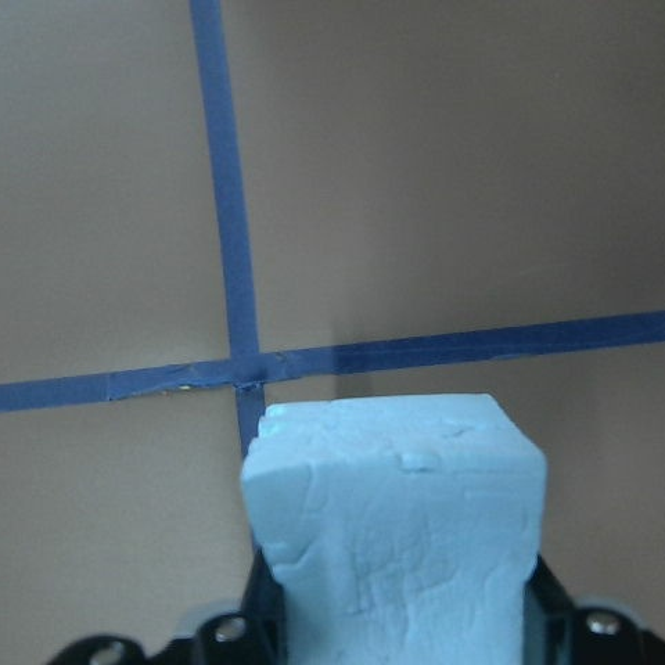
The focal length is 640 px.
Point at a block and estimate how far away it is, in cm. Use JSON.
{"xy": [395, 506], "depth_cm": 12.8}
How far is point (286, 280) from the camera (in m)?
0.22
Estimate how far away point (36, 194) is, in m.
0.22
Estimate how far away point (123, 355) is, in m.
0.22
